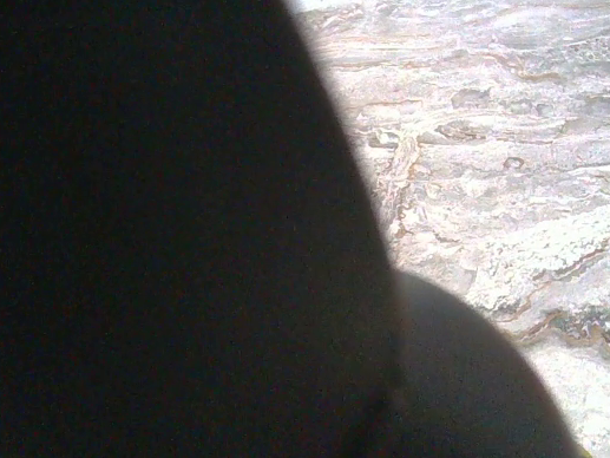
- range to point (401, 77): 41.7 centimeters
- point (494, 0) depth from viewpoint: 43.3 centimeters
- camera range to point (397, 12): 46.6 centimeters
- point (569, 321) depth from viewpoint: 27.1 centimeters
- distance camera to point (563, 91): 35.7 centimeters
